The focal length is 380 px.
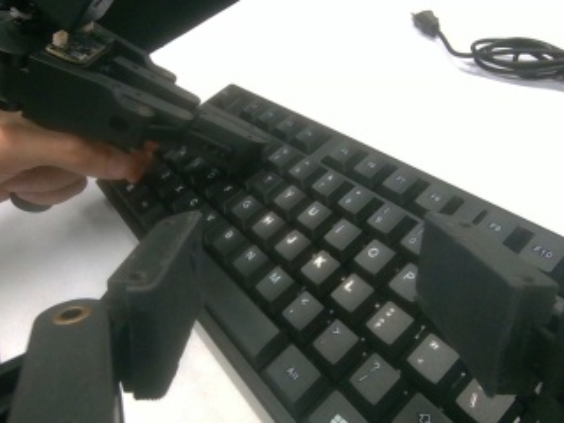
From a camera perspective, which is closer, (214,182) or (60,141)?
(60,141)

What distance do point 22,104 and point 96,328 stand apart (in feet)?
0.51

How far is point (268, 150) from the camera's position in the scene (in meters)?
0.23

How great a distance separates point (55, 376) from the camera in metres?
0.05

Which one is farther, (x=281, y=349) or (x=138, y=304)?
(x=281, y=349)

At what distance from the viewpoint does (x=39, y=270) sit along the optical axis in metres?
0.24

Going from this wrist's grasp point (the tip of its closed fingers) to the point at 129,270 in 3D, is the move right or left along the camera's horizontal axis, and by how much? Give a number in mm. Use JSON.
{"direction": "left", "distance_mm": 35}

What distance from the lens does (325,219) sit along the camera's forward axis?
7.26 inches

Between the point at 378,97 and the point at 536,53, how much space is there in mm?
101

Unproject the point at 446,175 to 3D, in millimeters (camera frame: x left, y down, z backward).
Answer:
(-91, -20, -212)

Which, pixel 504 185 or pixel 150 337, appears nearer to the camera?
pixel 150 337

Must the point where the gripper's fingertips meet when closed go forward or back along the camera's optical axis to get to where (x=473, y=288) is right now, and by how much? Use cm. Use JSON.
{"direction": "back", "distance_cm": 4.0}

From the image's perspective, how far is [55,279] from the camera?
234 millimetres

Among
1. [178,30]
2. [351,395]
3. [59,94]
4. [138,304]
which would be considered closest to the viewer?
[138,304]

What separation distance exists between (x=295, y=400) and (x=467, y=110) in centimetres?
20.3

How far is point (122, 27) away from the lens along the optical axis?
46.1 centimetres

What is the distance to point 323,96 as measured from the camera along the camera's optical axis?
11.58 inches

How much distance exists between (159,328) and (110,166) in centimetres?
15.7

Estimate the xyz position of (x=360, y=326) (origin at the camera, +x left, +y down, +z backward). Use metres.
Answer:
(-0.031, 0.045, -0.150)

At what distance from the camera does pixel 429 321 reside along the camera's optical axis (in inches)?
5.64

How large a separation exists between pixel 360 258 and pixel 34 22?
185 millimetres

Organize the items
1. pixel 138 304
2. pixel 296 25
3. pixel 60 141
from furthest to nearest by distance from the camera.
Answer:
pixel 296 25 → pixel 60 141 → pixel 138 304

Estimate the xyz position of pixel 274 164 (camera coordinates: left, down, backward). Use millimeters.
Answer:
(5, -27, -221)

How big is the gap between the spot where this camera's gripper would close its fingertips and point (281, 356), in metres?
0.06

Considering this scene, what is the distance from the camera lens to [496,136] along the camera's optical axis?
0.22 metres

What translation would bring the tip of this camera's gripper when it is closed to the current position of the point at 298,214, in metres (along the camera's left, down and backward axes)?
(-0.001, -0.005, -0.083)

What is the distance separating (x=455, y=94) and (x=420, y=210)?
0.12m
